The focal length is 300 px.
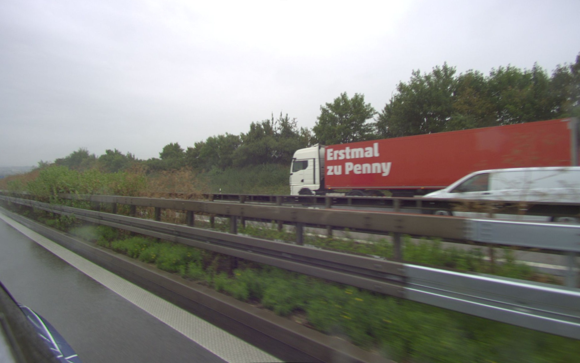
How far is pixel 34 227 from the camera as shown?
10.9 metres

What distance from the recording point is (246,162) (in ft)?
145

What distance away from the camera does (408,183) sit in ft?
49.3

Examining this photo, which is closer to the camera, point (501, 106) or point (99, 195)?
point (99, 195)

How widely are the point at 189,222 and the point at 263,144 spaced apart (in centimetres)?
3322

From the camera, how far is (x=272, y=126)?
46.3 m

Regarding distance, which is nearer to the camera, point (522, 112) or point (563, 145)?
point (563, 145)

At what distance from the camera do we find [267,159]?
4318 centimetres

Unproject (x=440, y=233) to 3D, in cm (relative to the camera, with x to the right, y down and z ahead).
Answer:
(134, 44, 259)

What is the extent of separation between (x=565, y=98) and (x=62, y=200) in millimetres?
32578

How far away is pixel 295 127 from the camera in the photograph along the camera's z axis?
4709cm

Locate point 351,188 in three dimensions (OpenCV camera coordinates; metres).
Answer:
(4.12, 0.48, 18.75)

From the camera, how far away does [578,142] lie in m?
11.0

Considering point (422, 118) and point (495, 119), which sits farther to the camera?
point (422, 118)

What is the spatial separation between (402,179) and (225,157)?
37384mm

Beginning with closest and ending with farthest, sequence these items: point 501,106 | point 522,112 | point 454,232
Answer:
1. point 454,232
2. point 522,112
3. point 501,106

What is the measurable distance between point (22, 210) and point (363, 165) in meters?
19.8

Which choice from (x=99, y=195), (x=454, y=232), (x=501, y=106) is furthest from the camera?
(x=501, y=106)

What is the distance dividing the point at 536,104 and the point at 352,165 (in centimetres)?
1789

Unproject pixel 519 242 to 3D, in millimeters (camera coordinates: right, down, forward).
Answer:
(1758, 450, 2265)

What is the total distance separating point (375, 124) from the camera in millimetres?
34095

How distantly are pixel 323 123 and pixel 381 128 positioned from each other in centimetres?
742

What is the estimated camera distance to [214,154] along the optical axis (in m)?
51.5
